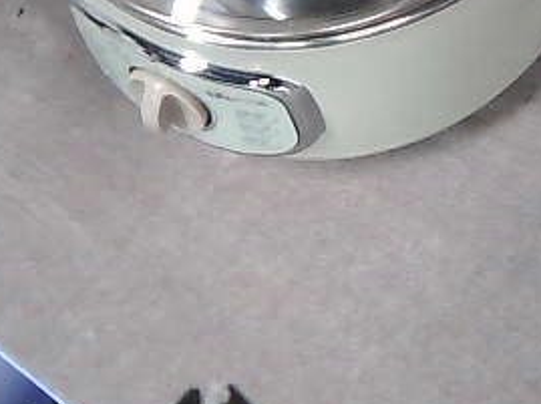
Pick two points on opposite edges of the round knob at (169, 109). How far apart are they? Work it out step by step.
True size ≈ 3.6 cm
Edge pixels: (131, 90), (206, 127)
Size in pixels = sqrt((206 - 131)^2 + (127 - 90)^2) = 84 px
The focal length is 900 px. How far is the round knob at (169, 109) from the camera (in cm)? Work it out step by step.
Depth = focal length * true size / size in pixels = 900 * 3.6 / 84 = 38.6 cm
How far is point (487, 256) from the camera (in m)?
0.426
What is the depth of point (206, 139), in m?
0.409
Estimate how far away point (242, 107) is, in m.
0.366
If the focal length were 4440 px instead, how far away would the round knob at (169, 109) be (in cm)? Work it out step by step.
Depth = focal length * true size / size in pixels = 4440 * 3.6 / 84 = 190.3 cm
